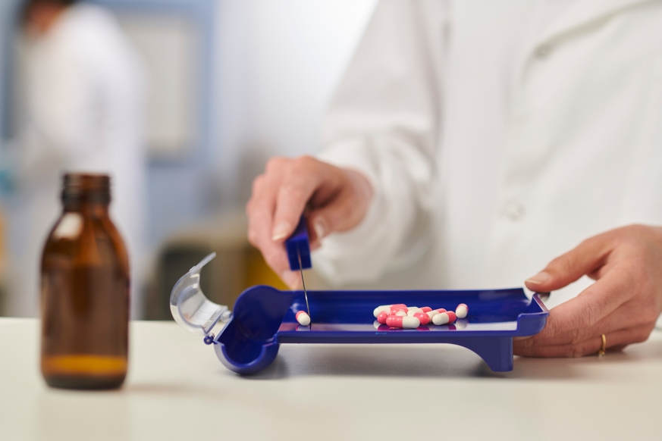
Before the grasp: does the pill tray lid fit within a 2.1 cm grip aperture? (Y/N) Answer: N.
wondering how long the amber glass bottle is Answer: 11.2 cm.
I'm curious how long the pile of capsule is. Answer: 5.9 cm.
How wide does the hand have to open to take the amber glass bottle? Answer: 4.5 cm.
